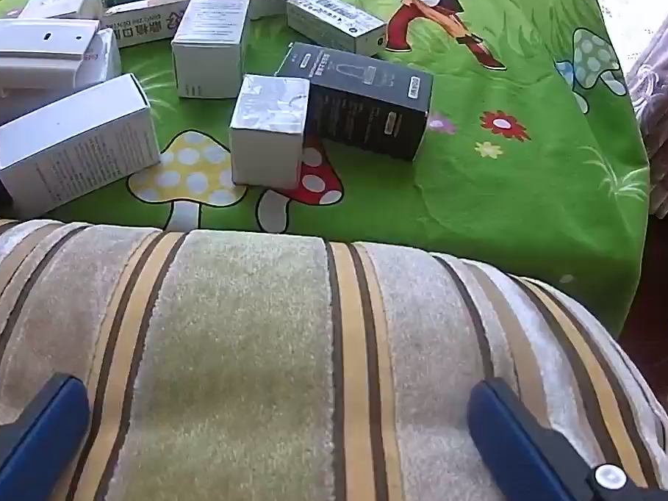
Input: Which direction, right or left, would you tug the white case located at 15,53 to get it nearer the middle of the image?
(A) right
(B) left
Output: (A) right
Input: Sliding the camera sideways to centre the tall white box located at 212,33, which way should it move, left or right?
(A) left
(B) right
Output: (A) left
